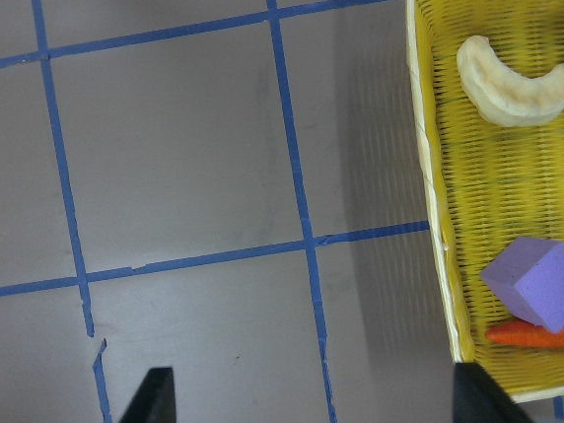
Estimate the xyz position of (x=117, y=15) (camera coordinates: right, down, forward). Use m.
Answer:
(-0.168, -0.201, 0.465)

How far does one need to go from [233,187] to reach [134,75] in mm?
154

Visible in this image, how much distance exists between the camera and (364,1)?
462 millimetres

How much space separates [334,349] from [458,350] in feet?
0.420

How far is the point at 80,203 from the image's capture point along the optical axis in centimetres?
47.8

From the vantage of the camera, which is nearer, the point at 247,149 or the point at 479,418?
the point at 479,418

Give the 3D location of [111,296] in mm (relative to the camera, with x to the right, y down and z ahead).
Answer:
(-181, 90, 484)

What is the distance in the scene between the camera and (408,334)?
0.482 m

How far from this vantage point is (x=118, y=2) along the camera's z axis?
46.5 centimetres

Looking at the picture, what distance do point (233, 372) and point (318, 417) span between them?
0.103m

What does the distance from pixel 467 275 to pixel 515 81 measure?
19.2 cm

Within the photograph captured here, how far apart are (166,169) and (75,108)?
113mm

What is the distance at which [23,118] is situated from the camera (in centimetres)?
47.4

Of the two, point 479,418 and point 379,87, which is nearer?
point 479,418

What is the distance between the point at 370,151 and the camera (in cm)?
47.1

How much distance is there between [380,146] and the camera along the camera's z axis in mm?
471

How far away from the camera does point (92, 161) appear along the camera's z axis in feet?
1.560

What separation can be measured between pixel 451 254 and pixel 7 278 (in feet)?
1.496

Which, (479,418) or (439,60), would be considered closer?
(479,418)

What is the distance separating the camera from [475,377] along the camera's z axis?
13.3 centimetres

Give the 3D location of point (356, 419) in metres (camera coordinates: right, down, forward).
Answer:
(0.079, 0.222, 0.488)
